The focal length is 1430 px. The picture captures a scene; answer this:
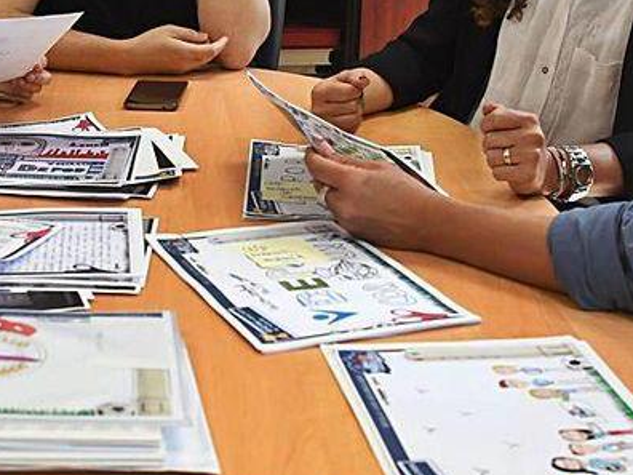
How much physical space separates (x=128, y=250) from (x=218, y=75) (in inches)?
35.3

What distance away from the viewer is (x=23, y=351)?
1124mm

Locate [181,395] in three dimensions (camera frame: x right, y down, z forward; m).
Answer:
(-0.10, 0.12, 1.06)

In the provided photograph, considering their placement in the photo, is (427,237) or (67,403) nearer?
(67,403)

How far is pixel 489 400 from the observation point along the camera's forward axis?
46.1 inches

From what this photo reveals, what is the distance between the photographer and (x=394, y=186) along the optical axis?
59.8 inches

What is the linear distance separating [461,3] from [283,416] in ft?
4.23

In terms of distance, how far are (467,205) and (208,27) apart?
107 cm

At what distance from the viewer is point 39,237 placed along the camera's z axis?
1471 mm

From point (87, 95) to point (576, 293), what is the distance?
1023 mm

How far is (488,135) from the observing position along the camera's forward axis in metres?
1.76

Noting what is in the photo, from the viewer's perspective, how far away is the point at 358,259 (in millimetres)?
1477

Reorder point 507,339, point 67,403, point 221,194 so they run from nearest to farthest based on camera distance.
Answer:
point 67,403, point 507,339, point 221,194

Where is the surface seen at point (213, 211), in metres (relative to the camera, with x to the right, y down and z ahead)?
(-0.12, -0.03, 1.63)

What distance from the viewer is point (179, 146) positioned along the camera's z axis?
6.13 ft

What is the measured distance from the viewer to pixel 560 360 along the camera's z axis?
126 centimetres

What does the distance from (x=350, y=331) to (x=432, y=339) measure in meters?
0.07

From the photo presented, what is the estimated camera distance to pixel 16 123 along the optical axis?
1966mm

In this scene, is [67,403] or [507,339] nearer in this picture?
[67,403]

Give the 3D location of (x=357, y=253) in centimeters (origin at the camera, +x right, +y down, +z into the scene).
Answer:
(4, 2, 150)

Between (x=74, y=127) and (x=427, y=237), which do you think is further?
(x=74, y=127)

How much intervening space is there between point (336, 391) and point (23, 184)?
652 millimetres

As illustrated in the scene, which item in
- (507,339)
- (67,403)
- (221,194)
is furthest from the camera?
(221,194)
